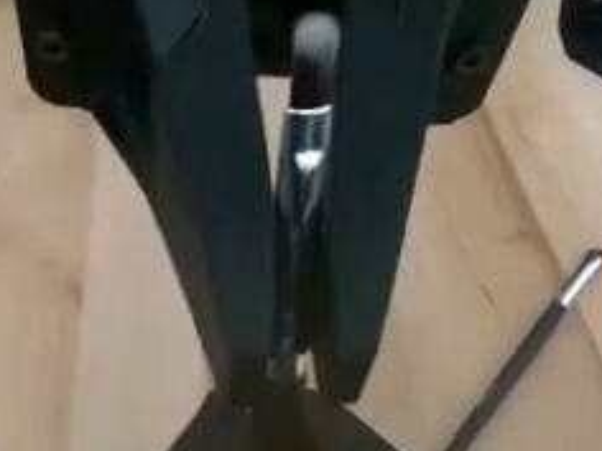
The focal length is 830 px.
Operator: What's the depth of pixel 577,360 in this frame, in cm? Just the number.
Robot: 29.9
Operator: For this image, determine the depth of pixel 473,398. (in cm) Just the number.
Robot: 28.6
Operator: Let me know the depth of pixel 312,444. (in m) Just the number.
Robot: 0.088
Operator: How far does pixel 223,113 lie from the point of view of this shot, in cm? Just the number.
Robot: 9.2
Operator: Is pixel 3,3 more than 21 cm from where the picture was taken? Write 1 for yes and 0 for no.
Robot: 1
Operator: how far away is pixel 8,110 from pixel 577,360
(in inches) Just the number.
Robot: 11.2
